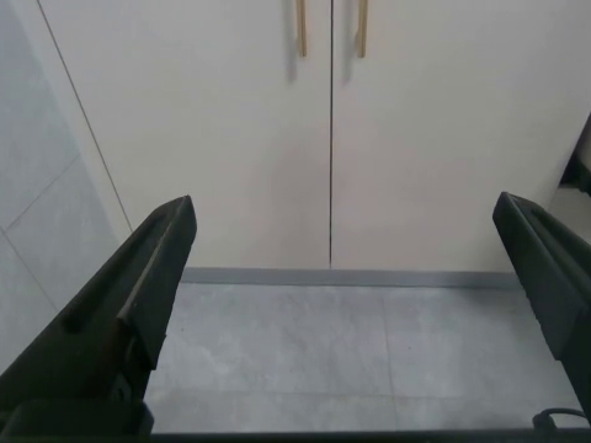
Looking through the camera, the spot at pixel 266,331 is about 90.1cm away.
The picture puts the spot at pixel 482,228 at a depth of 76.8cm.
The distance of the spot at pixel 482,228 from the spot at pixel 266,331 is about 50.9cm.
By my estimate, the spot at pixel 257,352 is 86.6cm from the camera.
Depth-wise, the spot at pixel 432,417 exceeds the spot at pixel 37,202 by 12.7cm.
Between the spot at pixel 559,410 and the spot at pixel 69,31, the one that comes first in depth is the spot at pixel 69,31.
